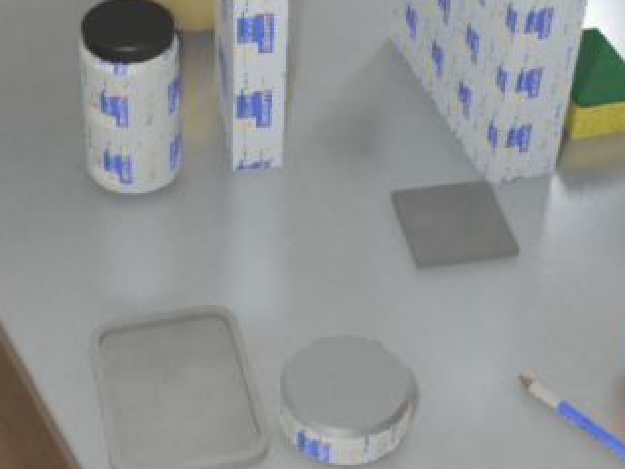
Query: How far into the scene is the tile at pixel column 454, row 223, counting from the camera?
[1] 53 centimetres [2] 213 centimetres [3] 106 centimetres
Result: 3
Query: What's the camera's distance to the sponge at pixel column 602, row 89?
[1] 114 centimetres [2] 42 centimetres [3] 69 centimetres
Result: 1
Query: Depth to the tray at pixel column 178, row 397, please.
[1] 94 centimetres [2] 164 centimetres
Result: 1
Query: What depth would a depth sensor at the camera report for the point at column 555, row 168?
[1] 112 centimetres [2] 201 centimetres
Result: 1
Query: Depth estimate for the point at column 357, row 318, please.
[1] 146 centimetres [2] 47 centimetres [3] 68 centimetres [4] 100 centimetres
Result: 4
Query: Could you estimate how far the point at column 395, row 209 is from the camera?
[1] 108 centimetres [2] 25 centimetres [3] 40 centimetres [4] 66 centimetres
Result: 1
